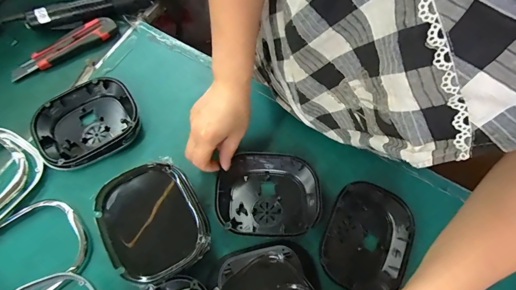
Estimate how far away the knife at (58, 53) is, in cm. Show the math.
Opposite edges: (11, 74), (115, 22)
Physical span across the line of sight: about 19.1 cm
Span in pixels = sqrt((115 - 11)^2 + (74 - 22)^2) = 116 px
Focal length: about 310 px
Depth = focal length * physical span / span in pixels = 310 * 19.1 / 116 = 51.0 cm
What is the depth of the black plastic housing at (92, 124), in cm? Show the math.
Opposite edges: (37, 147), (134, 99)
Physical span across the line of sight: about 15.9 cm
Span in pixels = sqrt((134 - 37)^2 + (147 - 99)^2) = 108 px
Depth = focal length * physical span / span in pixels = 310 * 15.9 / 108 = 45.6 cm
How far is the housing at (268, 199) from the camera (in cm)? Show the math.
Opposite edges: (215, 194), (320, 194)
Physical span across the line of sight: about 14.7 cm
Span in pixels = 320 - 215 = 105 px
Depth = focal length * physical span / span in pixels = 310 * 14.7 / 105 = 43.4 cm
